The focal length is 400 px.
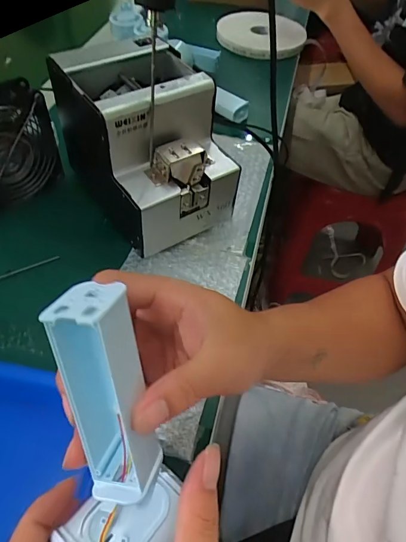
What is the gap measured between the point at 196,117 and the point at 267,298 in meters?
0.888

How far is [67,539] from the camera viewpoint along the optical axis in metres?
0.186

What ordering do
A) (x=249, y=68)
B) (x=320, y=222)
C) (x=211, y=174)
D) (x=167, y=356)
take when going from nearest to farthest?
(x=167, y=356), (x=211, y=174), (x=249, y=68), (x=320, y=222)

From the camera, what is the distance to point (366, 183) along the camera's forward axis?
91.3 centimetres

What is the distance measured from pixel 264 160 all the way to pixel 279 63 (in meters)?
0.340

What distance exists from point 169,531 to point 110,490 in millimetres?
35

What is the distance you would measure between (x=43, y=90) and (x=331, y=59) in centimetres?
124.8

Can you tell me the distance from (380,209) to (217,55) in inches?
21.36

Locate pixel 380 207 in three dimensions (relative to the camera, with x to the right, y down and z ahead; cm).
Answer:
(42.5, -15.2, 95.3)

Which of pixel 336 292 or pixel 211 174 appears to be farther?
pixel 211 174

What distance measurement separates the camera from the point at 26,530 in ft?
0.629

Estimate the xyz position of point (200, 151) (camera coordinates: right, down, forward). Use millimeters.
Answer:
(-3, -120, 399)

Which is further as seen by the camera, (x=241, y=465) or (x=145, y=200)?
(x=241, y=465)

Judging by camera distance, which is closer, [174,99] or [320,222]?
[174,99]

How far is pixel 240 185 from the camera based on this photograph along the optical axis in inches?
20.24

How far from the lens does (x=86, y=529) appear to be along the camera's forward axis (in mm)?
189

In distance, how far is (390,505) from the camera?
278 millimetres

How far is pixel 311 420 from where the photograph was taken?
48.8 centimetres

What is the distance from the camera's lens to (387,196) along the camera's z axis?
3.043 ft

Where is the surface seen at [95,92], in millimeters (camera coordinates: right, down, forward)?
(-120, -198, 443)

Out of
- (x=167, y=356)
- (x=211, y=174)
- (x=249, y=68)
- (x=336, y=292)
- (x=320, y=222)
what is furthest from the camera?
(x=320, y=222)

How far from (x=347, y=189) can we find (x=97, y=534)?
92.1 cm

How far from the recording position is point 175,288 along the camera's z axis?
0.228 m
